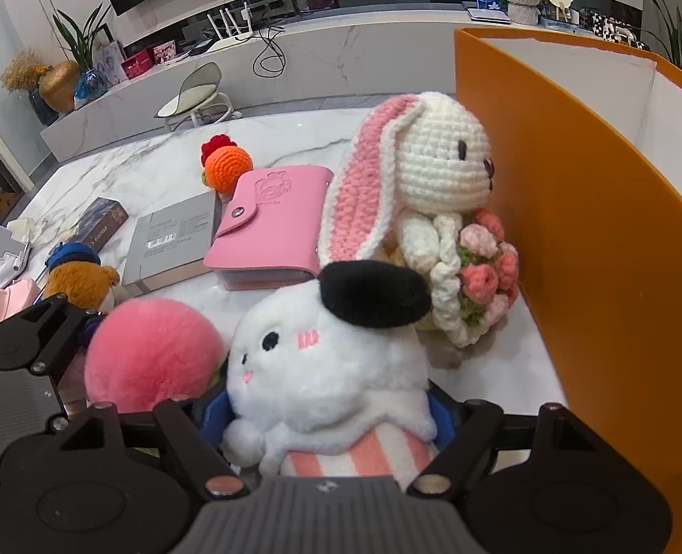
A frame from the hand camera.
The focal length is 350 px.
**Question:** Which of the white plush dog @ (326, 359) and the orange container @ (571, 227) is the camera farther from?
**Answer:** The orange container.

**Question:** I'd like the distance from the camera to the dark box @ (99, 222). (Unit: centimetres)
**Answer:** 29.3 cm.

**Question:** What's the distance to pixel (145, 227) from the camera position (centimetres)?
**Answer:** 27.3 cm.

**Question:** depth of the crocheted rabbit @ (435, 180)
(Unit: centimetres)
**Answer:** 13.2 cm.

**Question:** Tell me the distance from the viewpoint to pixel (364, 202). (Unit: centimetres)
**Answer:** 14.6 cm.

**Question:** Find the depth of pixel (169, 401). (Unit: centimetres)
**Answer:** 9.0 cm.

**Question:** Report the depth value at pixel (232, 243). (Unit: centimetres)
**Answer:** 22.7 cm.

